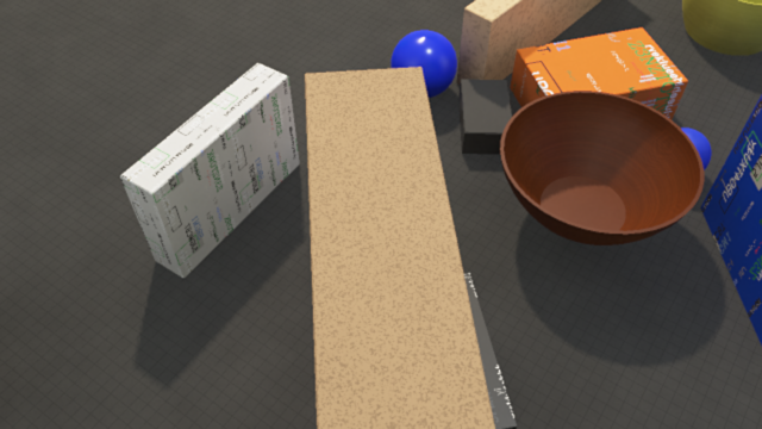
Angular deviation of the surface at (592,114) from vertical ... 27 deg
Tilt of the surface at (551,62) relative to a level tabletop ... 0 deg
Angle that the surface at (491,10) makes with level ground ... 0 deg
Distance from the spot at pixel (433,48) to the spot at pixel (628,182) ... 187mm
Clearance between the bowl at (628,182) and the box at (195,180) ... 154mm
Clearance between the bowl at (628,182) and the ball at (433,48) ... 91mm
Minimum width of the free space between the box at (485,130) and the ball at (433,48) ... 6mm
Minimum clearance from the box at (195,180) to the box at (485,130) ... 132mm
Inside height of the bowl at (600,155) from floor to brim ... 54mm
